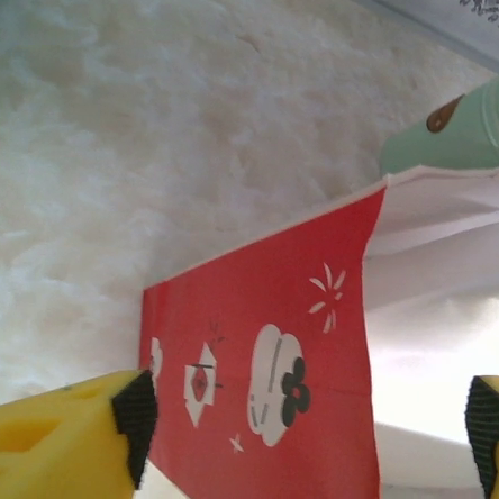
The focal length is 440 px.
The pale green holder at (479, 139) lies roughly 34.8 cm from the fingertips.
